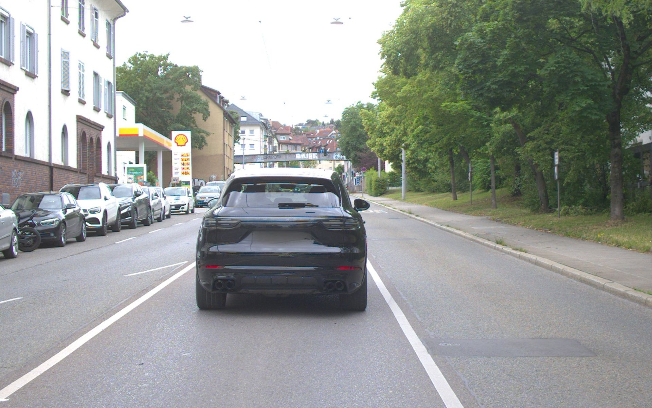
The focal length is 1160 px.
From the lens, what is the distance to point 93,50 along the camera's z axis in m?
53.6

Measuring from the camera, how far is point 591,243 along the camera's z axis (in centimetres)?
2542

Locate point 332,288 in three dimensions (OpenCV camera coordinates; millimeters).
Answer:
(98, 970, 12914)

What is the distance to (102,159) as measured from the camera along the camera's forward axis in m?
55.5

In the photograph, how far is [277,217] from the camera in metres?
12.4

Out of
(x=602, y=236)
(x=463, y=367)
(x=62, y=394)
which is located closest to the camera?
(x=62, y=394)

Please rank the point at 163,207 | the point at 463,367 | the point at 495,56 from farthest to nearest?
1. the point at 163,207
2. the point at 495,56
3. the point at 463,367

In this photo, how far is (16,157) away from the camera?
39.9m

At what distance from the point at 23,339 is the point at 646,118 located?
88.7 ft

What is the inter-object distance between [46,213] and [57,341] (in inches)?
677

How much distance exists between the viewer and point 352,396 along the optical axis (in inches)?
327

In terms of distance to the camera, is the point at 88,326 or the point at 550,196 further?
the point at 550,196

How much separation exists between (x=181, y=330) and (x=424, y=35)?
1170 inches

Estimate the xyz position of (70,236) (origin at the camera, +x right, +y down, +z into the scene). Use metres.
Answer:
(-6.43, 0.93, 29.59)

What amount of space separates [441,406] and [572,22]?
23.9 metres

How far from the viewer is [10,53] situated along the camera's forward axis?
131 feet

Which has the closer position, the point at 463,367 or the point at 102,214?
the point at 463,367

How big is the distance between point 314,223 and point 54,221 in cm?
1816

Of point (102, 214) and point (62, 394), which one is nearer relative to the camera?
point (62, 394)

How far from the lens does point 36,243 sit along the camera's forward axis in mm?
27624

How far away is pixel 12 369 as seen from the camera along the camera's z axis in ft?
31.4

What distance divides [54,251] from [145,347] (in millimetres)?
16590

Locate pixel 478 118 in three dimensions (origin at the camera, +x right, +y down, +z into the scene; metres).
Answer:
(7.09, -3.70, 53.37)
